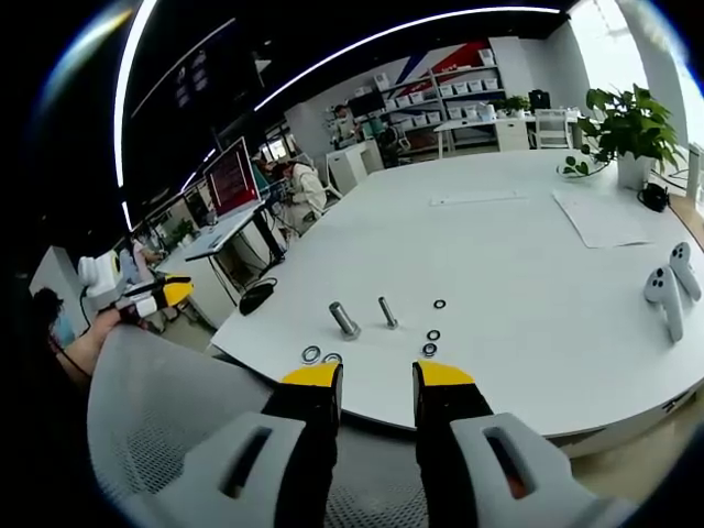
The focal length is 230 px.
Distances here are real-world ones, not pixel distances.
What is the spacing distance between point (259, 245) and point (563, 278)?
2509mm

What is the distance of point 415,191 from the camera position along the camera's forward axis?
31.98 inches

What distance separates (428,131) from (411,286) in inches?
221.51

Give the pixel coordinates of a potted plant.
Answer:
(629, 130)

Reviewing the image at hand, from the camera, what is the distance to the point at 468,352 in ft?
0.873

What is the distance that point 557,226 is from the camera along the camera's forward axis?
38.4 centimetres

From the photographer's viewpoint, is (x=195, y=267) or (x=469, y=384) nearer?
(x=469, y=384)

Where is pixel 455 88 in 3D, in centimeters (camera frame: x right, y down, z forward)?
(198.3, -394.2, 394.2)

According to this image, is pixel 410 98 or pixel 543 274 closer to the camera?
pixel 543 274

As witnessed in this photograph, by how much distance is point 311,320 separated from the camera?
1.407 ft

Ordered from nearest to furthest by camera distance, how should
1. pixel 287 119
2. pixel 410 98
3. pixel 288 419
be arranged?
pixel 288 419 → pixel 410 98 → pixel 287 119

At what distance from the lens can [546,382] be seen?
0.182m

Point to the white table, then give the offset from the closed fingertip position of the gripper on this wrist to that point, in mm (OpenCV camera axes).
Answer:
(517,253), offset (269, -70, 247)

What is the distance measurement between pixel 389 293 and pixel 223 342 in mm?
415

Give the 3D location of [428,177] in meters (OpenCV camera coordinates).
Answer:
(0.248, -0.348, 0.903)

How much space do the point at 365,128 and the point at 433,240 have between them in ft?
13.863

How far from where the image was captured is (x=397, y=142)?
4599 millimetres

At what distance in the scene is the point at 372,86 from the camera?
15.897 ft

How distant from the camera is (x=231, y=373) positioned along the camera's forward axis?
1.110 ft
